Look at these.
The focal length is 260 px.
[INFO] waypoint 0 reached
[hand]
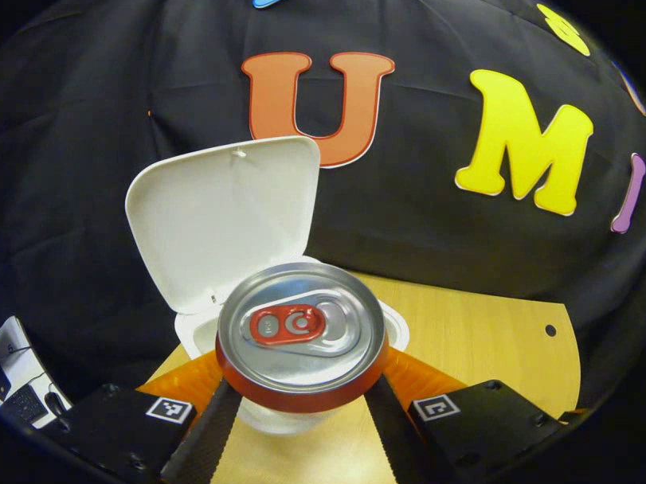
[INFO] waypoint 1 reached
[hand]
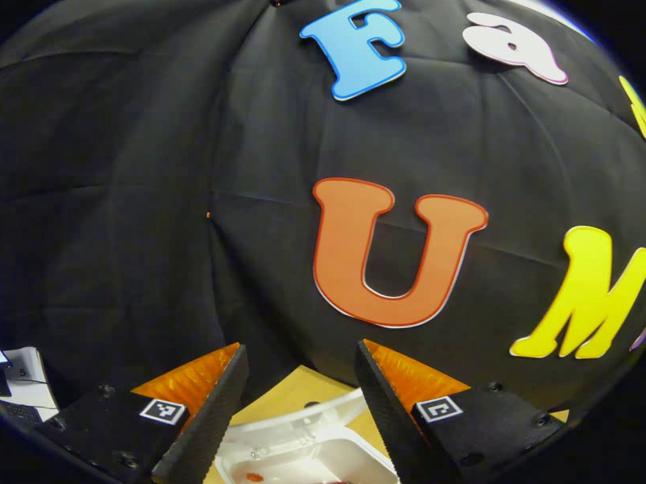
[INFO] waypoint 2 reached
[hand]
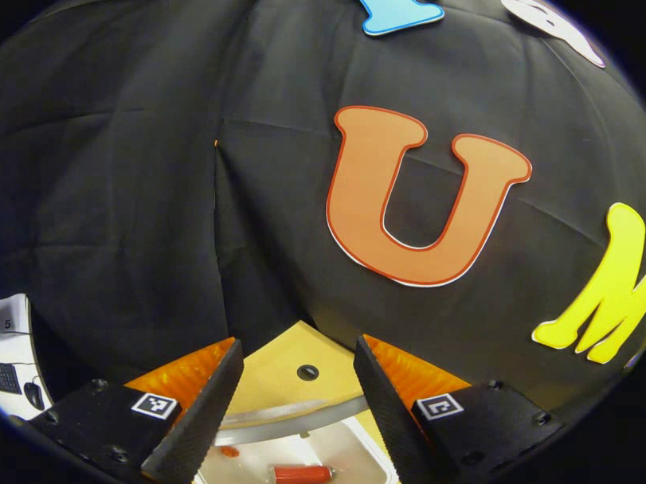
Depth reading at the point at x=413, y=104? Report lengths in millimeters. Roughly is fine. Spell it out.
Three hundred three millimetres
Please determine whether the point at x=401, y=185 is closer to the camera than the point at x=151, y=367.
Yes
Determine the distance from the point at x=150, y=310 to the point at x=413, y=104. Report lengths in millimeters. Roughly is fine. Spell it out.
Seven hundred ninety-five millimetres
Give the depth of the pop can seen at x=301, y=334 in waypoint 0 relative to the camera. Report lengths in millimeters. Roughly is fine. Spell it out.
Ninety-two millimetres
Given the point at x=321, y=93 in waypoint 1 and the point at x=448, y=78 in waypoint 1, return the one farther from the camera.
The point at x=321, y=93 in waypoint 1
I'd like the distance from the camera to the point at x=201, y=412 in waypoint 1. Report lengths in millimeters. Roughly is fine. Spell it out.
Sixty-five millimetres
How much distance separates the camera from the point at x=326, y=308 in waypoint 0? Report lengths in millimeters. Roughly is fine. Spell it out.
One hundred millimetres
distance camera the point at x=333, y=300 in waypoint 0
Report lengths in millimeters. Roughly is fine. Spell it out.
One hundred two millimetres
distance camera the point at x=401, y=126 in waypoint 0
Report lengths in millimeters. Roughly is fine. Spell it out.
Three hundred ninety-six millimetres
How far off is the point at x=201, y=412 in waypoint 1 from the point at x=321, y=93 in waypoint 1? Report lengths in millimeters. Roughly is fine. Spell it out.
Five hundred forty-four millimetres
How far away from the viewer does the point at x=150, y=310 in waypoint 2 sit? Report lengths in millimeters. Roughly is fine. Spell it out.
Five hundred sixty-three millimetres
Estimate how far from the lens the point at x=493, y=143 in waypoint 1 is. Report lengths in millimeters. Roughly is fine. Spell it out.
Three hundred eleven millimetres
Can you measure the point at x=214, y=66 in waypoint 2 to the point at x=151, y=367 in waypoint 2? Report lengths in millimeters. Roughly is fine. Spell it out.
One thousand thirty millimetres
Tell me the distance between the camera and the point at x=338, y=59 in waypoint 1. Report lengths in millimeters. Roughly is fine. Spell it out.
Three hundred eighty-five millimetres
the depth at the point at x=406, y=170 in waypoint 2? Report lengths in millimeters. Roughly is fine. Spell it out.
Three hundred forty-one millimetres
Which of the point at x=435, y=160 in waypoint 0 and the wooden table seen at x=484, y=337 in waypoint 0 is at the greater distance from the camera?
The wooden table seen at x=484, y=337 in waypoint 0
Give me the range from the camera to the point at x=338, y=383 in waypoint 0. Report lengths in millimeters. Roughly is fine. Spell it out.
Eighty-one millimetres
